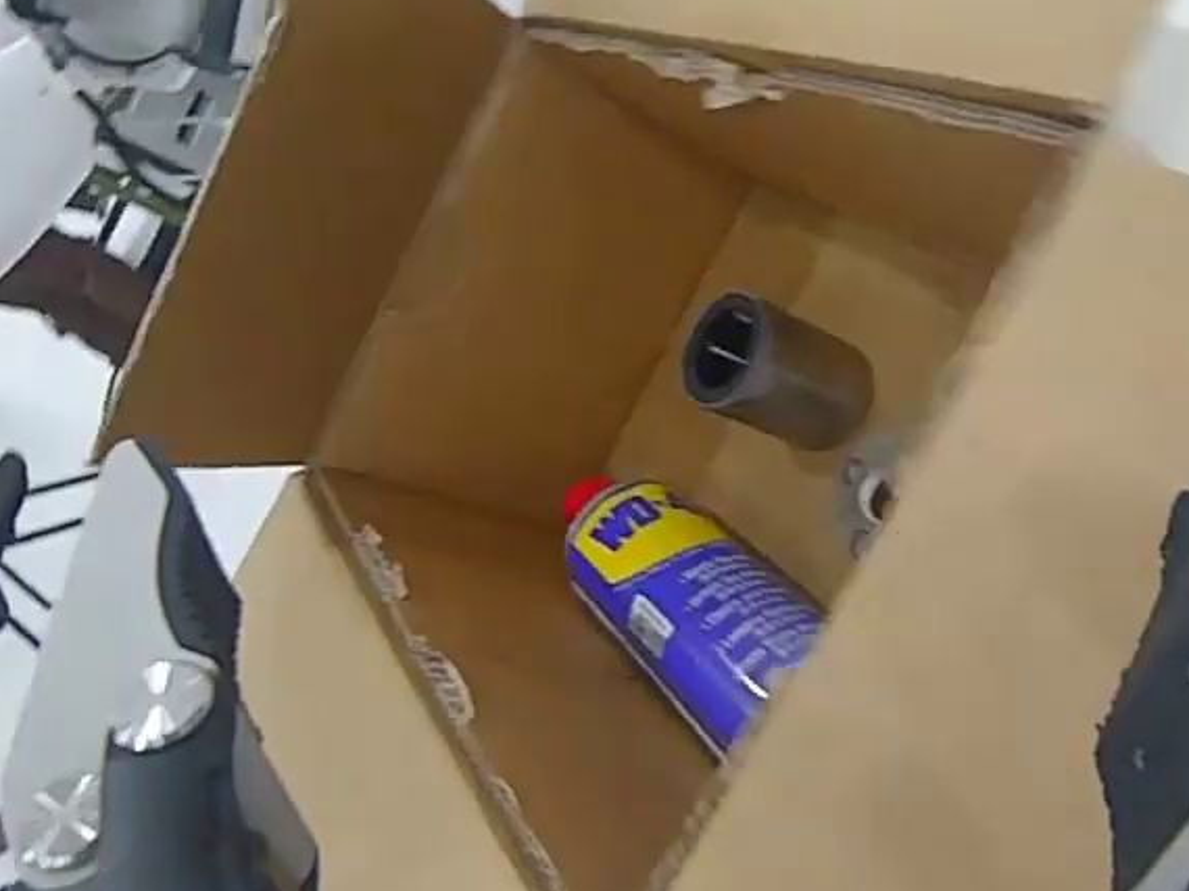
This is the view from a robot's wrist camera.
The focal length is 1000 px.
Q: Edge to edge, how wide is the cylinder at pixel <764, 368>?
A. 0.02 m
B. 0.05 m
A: B
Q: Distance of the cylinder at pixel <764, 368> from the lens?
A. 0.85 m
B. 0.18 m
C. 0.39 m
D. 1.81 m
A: C
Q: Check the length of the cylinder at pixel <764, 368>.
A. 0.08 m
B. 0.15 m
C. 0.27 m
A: A
